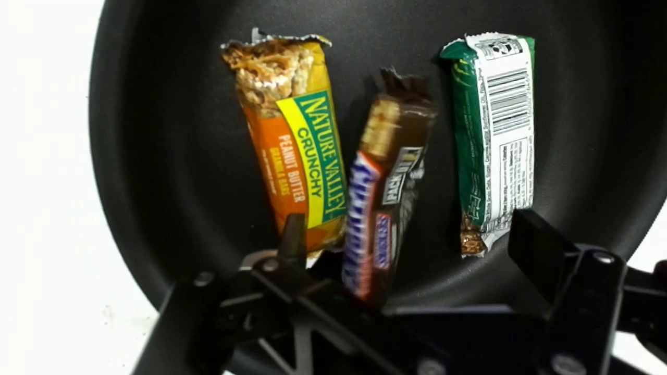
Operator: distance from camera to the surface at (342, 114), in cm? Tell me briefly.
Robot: The estimated depth of the surface at (342, 114) from the camera is 20.9 cm.
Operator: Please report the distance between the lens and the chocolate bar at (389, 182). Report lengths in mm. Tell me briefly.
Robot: The distance between the lens and the chocolate bar at (389, 182) is 176 mm.
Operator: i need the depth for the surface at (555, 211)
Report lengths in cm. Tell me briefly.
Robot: The surface at (555, 211) sits 24.9 cm from the camera.
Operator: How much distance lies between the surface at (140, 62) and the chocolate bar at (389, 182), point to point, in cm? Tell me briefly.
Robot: The distance of the surface at (140, 62) from the chocolate bar at (389, 182) is about 11.2 cm.
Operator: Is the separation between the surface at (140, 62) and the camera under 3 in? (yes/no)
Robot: no
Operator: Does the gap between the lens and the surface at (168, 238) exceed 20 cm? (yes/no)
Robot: no
